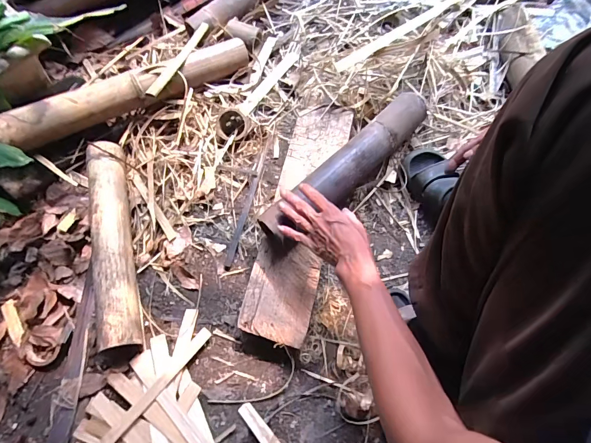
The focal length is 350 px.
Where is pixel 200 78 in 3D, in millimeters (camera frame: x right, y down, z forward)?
(-223, -337, 829)

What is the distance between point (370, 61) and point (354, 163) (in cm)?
29.2

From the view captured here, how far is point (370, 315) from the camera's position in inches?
16.08

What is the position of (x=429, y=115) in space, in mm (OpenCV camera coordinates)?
(291, -231, 767)

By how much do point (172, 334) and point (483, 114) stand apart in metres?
0.798

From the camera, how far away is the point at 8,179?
2.369 ft

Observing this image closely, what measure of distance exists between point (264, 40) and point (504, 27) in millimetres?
582

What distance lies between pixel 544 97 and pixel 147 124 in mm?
775

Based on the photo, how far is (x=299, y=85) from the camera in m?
0.852

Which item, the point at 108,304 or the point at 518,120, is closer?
the point at 518,120

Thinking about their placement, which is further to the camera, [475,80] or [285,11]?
[285,11]

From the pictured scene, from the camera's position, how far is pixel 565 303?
245 mm

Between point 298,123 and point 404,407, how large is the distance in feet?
1.951

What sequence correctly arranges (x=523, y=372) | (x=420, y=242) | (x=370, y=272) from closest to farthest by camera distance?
(x=523, y=372)
(x=370, y=272)
(x=420, y=242)

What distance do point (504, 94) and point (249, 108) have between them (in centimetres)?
59.2

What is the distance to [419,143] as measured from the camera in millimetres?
775

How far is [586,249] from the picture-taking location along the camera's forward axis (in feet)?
0.763

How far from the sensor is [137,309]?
0.642 m

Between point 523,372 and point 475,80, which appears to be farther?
point 475,80

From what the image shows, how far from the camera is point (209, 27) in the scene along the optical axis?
0.909 m

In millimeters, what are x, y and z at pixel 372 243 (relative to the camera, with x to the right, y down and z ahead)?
(157, 44, 716)

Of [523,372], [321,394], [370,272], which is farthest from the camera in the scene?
[321,394]

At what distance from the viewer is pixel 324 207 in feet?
1.768
